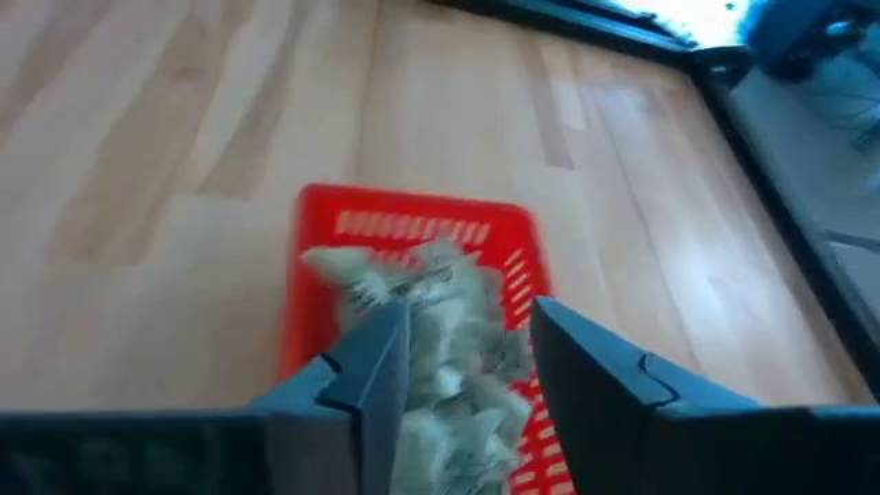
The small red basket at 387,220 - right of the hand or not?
No
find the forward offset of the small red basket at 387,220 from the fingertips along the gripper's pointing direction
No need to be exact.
Something like 11 centimeters.
